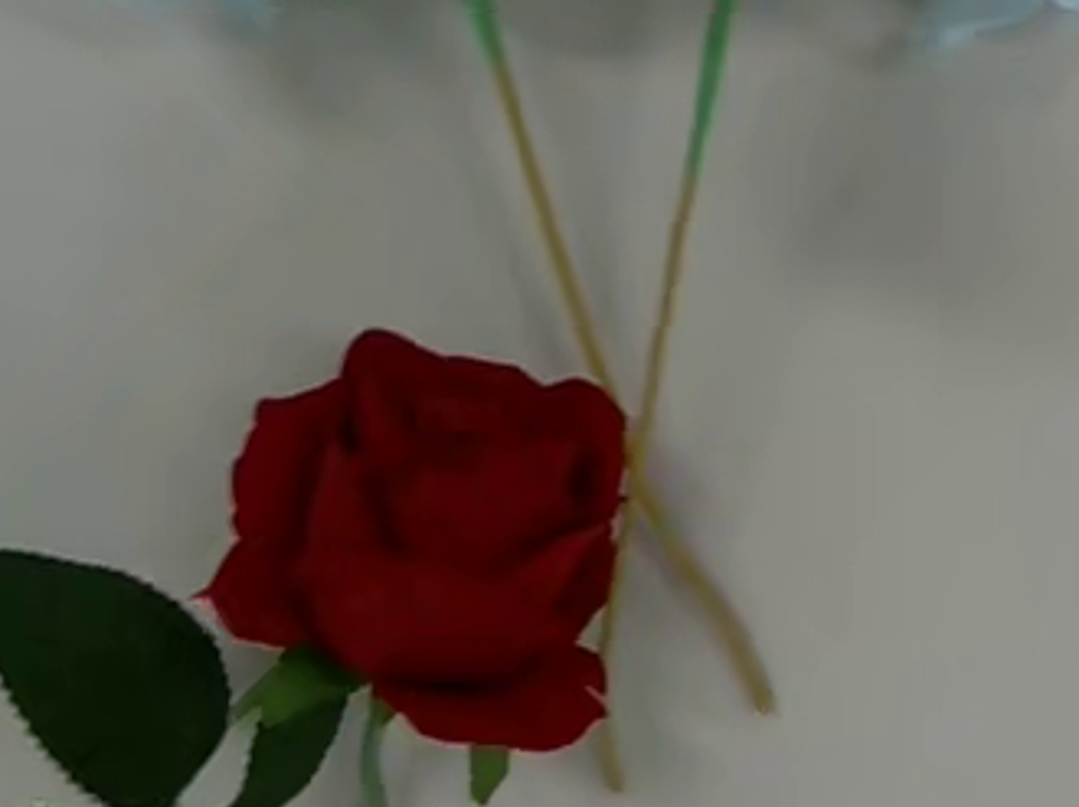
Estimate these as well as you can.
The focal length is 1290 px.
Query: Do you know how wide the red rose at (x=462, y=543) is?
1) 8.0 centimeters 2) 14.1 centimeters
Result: 1
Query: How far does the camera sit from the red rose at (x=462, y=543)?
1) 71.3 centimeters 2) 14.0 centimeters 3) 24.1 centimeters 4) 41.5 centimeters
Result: 3
